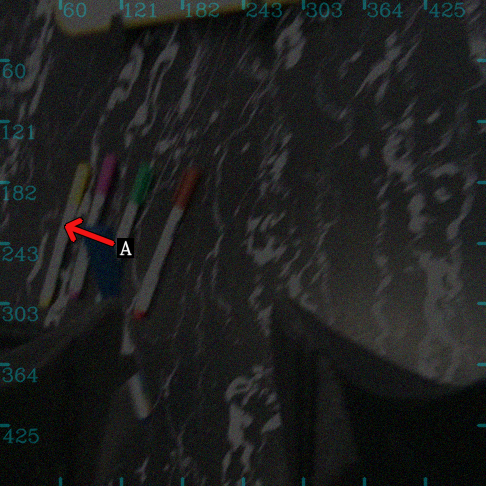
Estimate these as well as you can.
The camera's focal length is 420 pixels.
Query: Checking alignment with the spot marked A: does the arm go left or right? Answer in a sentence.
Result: From the hand's current position, the spot marked A is to the left.
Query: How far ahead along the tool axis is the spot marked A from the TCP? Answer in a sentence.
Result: Along where the gripper points, the separation between its tips and the spot marked A is 7.9 inches.
